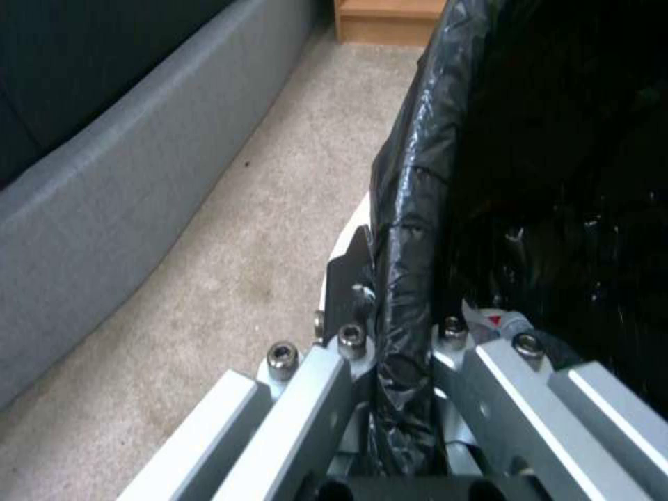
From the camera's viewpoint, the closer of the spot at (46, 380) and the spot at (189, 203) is the spot at (46, 380).
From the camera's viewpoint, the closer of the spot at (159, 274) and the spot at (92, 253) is the spot at (92, 253).
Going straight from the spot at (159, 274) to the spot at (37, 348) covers 162 mm.
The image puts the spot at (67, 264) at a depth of 420 mm.
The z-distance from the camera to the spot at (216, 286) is 502 mm.
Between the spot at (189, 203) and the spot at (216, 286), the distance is 145 mm.
